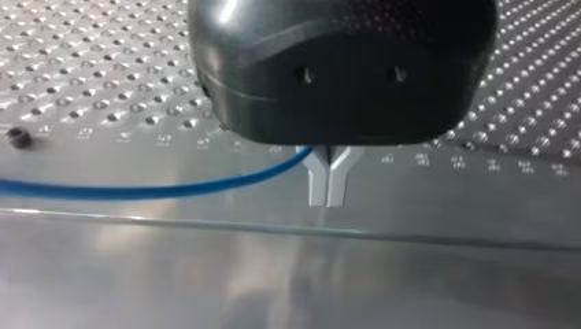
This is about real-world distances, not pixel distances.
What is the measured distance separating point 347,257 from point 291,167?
0.056m

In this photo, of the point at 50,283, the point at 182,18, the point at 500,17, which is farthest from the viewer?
the point at 500,17

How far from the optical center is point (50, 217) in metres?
0.177

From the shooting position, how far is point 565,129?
26.6 cm

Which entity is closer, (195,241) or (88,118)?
(195,241)

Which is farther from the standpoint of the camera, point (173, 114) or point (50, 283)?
point (173, 114)

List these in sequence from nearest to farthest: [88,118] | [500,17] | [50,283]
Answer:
[50,283], [88,118], [500,17]

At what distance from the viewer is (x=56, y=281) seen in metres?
0.157

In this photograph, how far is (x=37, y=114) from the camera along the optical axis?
22.2 cm

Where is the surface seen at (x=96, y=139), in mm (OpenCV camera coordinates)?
(-102, -20, 214)

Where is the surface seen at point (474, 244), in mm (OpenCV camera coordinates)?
(82, 31, 192)

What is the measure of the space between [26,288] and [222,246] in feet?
0.239

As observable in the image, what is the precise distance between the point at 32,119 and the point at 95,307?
0.121m

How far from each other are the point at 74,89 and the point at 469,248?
22.8 centimetres

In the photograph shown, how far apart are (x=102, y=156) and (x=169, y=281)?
8.1cm

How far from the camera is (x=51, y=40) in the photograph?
274 millimetres

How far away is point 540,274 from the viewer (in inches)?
7.23

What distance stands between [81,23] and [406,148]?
239mm

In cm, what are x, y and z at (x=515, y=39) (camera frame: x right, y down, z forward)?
(18.7, -11.8, 35.5)

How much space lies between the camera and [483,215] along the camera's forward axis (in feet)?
0.673

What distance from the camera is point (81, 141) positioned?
0.693 feet

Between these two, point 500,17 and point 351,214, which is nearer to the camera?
point 351,214

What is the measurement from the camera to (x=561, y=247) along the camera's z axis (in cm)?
19.6
